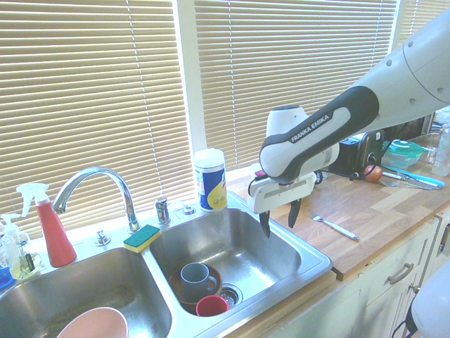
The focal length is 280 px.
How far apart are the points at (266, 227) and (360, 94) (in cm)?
43.7
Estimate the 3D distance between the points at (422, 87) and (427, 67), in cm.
2.6
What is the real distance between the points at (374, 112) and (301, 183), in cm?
36.3
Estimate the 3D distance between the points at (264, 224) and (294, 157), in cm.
29.9
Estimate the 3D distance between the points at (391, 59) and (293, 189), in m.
0.403
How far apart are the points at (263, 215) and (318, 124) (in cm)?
34.4
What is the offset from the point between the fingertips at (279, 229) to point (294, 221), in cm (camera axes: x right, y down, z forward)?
4.2, -2.4, 0.1
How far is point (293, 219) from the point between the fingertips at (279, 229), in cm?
5.0
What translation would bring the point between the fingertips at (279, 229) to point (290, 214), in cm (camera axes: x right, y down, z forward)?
3.2, -4.3, 0.7
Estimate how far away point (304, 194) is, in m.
0.758
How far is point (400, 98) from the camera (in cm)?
38.3
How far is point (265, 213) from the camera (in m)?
0.719
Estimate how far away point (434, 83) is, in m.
0.354
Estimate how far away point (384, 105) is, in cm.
39.4
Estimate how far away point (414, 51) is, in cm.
36.1
